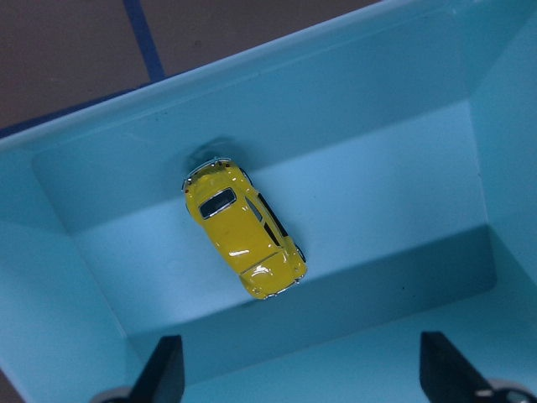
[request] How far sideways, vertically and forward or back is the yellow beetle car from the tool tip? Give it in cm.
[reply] Left by 2.9 cm; up by 3.4 cm; forward by 8.5 cm.
